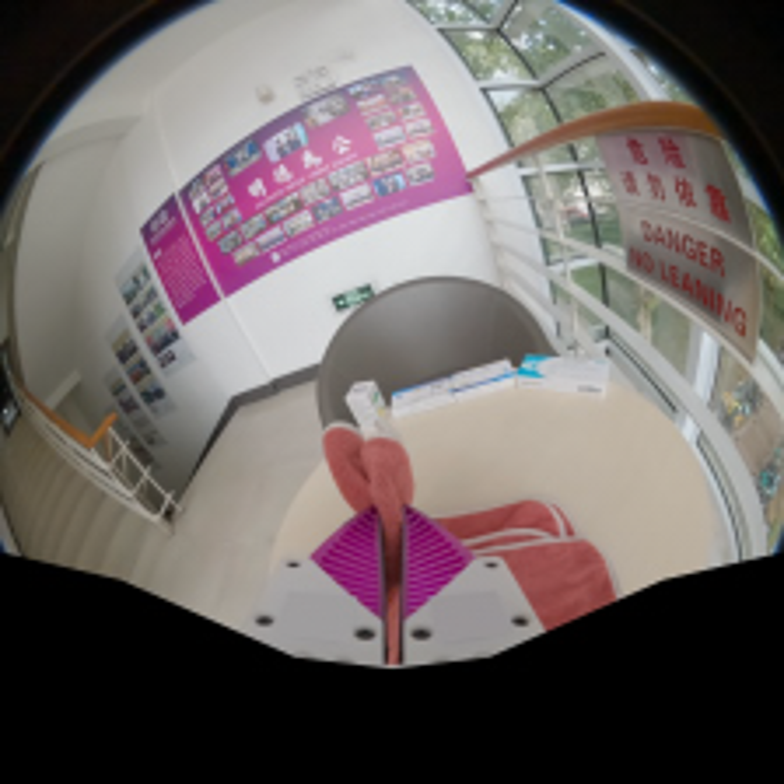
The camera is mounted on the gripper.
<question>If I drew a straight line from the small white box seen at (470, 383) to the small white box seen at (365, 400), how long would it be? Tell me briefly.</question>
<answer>The distance is about 18.1 cm.</answer>
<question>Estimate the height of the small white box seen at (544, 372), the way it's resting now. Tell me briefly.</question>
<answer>It's 2.9 cm tall.</answer>
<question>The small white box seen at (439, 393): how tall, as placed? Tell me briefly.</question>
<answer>It's 2.3 cm tall.</answer>
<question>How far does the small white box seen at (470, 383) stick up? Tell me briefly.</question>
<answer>It stands 2.5 cm high.</answer>
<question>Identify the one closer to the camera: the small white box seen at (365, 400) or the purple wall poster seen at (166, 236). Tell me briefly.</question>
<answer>That would be the small white box.</answer>
